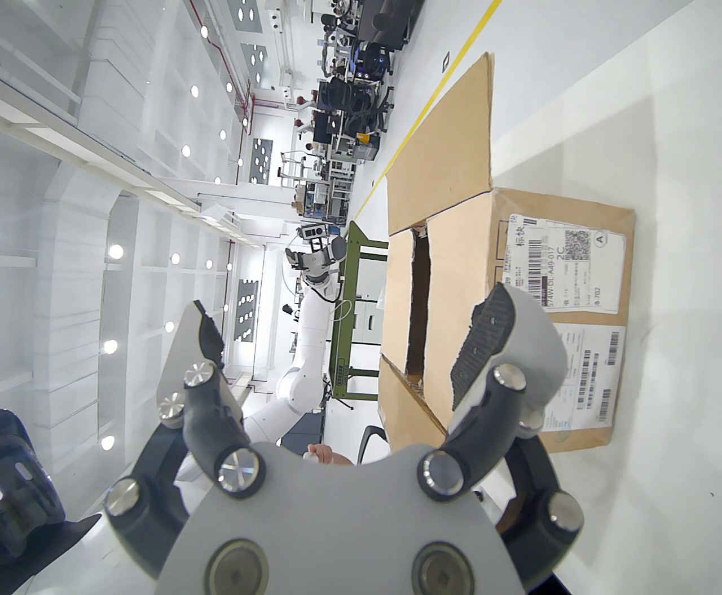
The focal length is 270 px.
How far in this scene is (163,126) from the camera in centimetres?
449.6

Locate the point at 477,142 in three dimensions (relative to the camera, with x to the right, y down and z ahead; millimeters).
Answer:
(115, -129, 230)

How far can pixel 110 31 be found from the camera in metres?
3.210

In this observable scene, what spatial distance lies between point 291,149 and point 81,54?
12.677ft

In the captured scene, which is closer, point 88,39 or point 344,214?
point 88,39

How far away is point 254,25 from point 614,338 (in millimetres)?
7676

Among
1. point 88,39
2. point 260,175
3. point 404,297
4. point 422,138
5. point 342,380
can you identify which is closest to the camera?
point 422,138

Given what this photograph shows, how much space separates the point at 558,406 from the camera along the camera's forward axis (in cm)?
23.5

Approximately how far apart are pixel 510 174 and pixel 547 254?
25.9 cm

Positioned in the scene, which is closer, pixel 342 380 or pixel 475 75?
pixel 475 75

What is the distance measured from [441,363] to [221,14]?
7.733 m

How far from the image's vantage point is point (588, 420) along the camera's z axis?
23.9cm

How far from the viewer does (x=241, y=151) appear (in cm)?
664.5

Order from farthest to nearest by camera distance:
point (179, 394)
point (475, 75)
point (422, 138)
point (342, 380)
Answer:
point (342, 380) → point (422, 138) → point (475, 75) → point (179, 394)

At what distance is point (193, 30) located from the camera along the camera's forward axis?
4611mm

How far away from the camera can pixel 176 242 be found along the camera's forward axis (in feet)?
18.026

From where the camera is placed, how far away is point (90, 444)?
3.915 metres

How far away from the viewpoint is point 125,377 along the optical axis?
4.321 metres

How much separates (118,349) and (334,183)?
4.957 metres

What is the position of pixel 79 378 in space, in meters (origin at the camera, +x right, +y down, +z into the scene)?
(-3.971, 1.356, 3.739)

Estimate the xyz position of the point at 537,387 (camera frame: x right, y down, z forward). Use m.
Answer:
(0.055, 0.029, 0.074)

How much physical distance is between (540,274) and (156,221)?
6.109m

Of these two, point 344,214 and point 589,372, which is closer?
point 589,372
